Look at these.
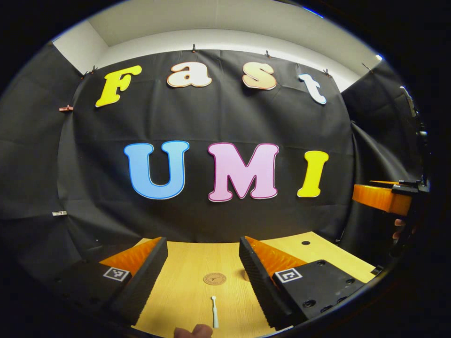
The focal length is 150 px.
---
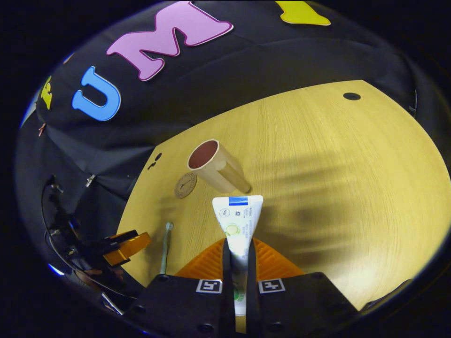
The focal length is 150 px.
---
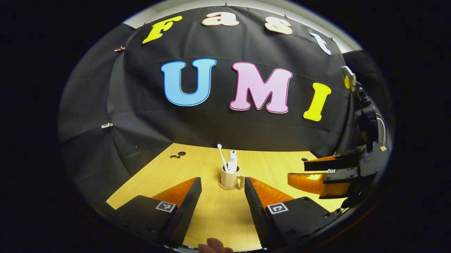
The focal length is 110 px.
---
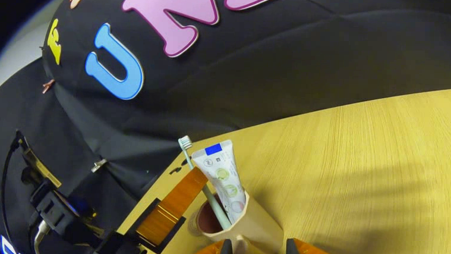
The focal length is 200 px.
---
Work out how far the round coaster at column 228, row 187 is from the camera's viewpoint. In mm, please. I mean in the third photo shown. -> 426 millimetres
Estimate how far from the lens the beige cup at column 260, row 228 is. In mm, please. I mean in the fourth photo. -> 168 millimetres
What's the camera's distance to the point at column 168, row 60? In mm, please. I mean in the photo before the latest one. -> 494 millimetres
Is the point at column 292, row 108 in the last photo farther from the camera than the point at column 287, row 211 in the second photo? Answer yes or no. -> yes
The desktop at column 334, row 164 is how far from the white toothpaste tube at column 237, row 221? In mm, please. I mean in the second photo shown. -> 198 millimetres
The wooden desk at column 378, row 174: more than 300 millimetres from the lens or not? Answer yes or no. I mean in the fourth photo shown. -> no
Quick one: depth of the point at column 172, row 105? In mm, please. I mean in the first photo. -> 666 millimetres
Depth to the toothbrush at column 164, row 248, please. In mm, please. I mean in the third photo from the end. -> 295 millimetres
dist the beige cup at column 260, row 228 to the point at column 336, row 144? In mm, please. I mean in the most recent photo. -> 220 millimetres
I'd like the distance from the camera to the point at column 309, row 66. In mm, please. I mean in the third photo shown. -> 466 millimetres
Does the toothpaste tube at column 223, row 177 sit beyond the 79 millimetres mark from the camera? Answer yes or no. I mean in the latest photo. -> yes
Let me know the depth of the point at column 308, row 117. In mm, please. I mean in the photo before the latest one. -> 601 millimetres
